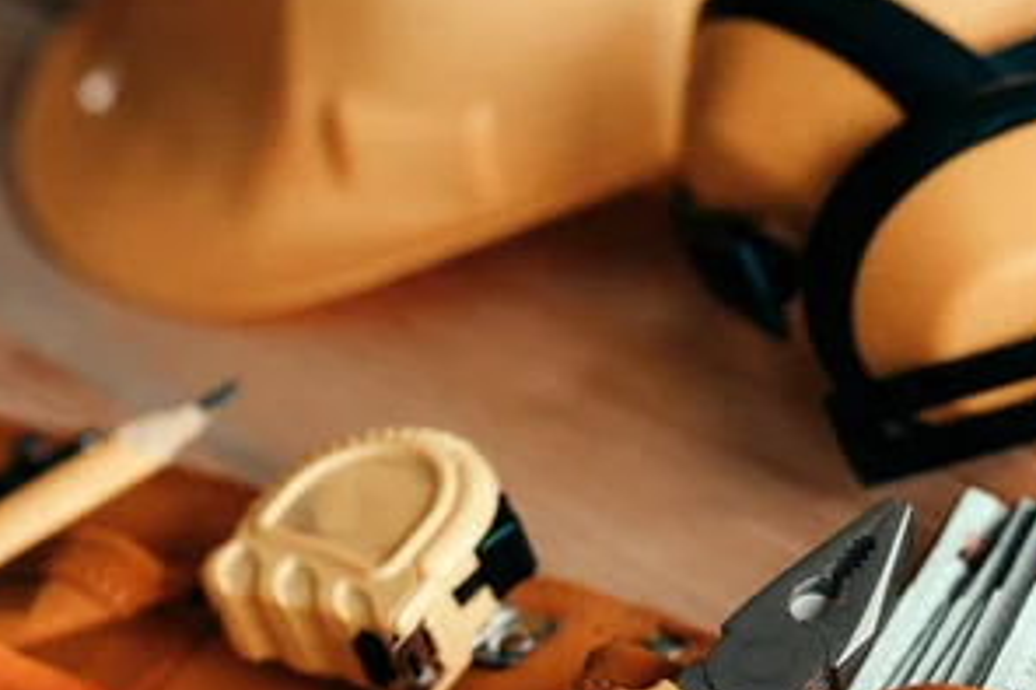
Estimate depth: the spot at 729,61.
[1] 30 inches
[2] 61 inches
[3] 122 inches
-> 1
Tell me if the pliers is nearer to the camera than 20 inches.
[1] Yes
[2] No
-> 2
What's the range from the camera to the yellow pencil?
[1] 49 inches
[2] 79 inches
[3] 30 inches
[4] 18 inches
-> 3
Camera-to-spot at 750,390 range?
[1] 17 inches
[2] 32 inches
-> 2
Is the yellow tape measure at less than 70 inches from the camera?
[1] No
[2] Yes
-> 2
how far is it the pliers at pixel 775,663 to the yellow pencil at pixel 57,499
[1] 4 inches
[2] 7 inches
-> 2
